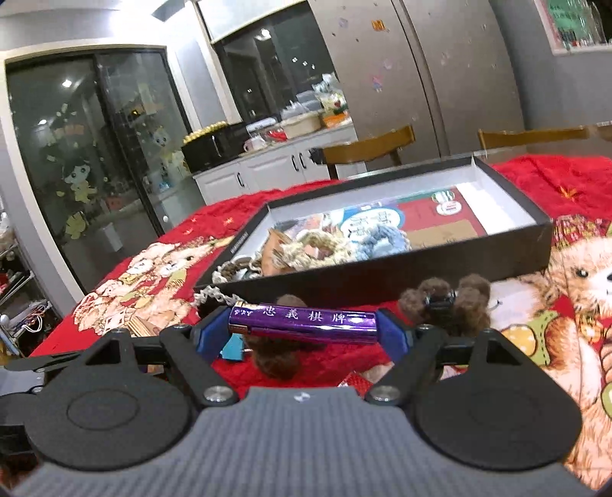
- Is pixel (498, 205) in front of pixel (425, 361), as seen from the camera? True or false?
= False.
- Figure out the depth difference between pixel (197, 48) and the closer pixel (491, 138)
(Unit: centimeters)
= 147.6
- What's the distance from my viewpoint to pixel (189, 254) (centimeters)?
= 48.9
- How far is pixel (282, 15) from me, looking through this camera (centimeters)?
= 178.8
- So how far away from us is pixel (293, 261) in this picture (centimeters)?
= 25.8
